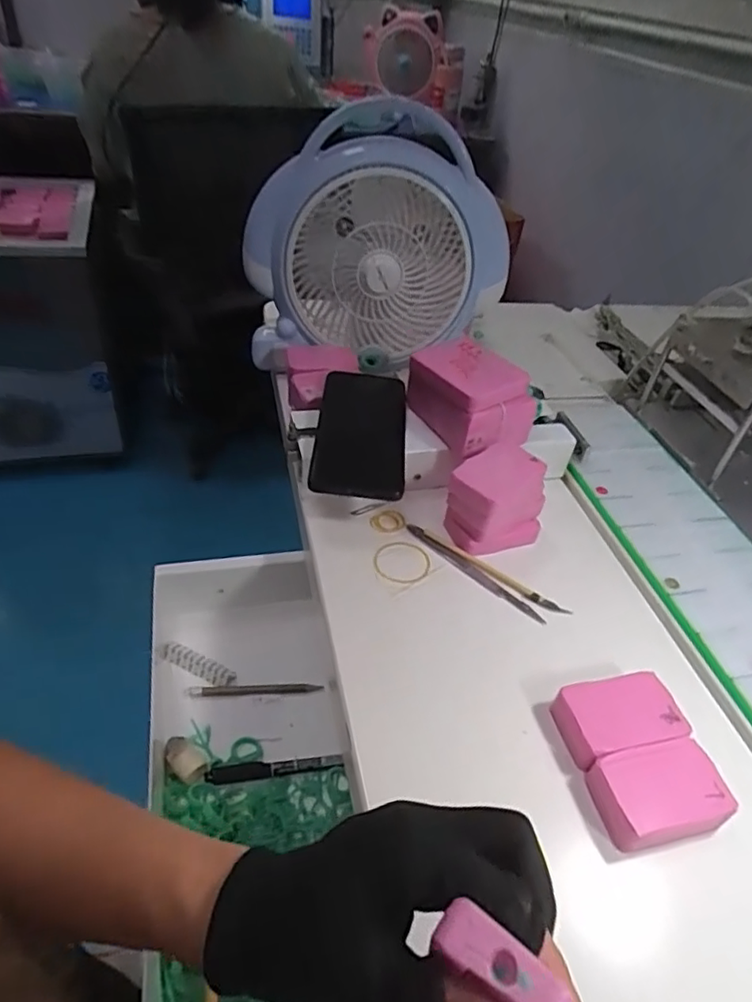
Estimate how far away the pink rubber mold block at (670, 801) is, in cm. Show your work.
Opposite edges: (597, 810), (721, 776)
Real span ≈ 7.4 cm
Span in pixels = √((721 - 597)² + (810 - 776)²) = 129 px
Focal length ≈ 610 px
Depth = focal length · real span / span in pixels = 610 · 7.4 / 129 = 35.0 cm
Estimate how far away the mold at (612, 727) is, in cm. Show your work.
Opposite edges: (560, 734), (672, 695)
Real span ≈ 7.5 cm
Span in pixels = √((672 - 560)² + (734 - 695)²) = 119 px
Depth = focal length · real span / span in pixels = 610 · 7.5 / 119 = 38.4 cm
